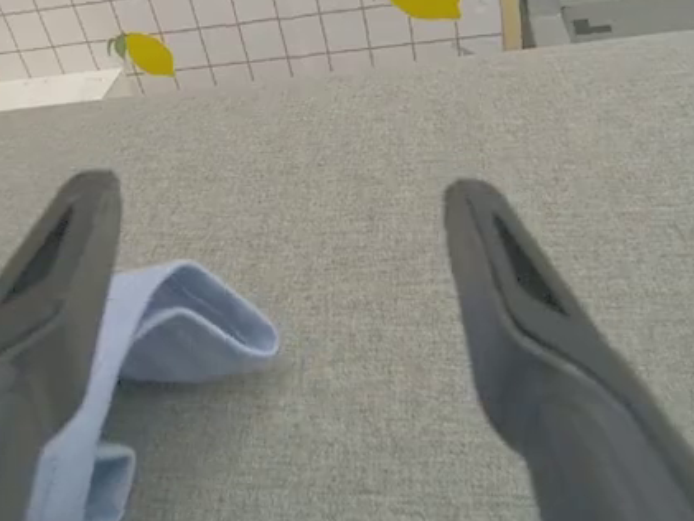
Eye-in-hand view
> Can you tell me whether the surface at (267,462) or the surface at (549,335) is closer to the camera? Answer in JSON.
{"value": "surface at (549,335)"}
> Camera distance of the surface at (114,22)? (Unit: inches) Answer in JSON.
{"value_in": 36.8}
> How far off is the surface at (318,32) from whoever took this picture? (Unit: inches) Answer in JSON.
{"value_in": 36.1}
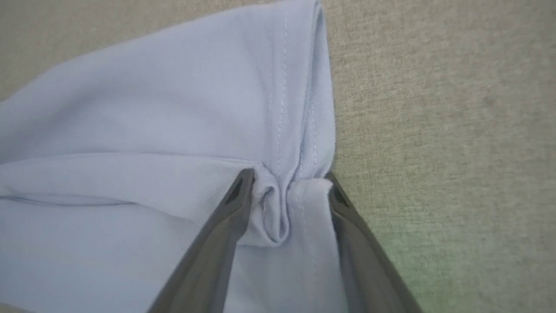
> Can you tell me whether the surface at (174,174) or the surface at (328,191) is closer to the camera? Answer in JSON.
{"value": "surface at (328,191)"}
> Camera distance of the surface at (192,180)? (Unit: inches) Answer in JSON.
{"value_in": 4.6}
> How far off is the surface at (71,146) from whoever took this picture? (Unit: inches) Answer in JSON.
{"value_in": 5.6}
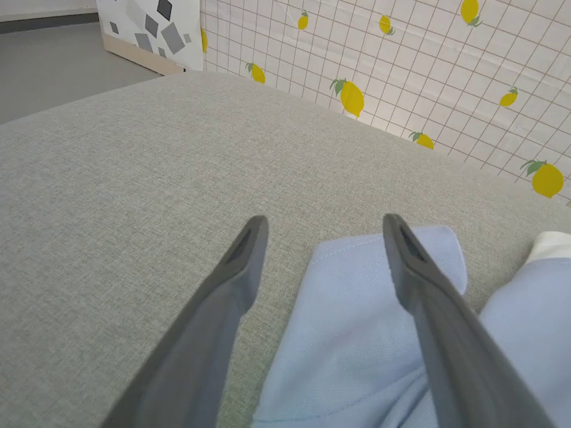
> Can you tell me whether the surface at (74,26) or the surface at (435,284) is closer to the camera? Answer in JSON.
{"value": "surface at (435,284)"}
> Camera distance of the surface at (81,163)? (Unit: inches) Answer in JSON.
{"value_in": 9.2}
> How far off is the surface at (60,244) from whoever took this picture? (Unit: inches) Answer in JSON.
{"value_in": 7.1}
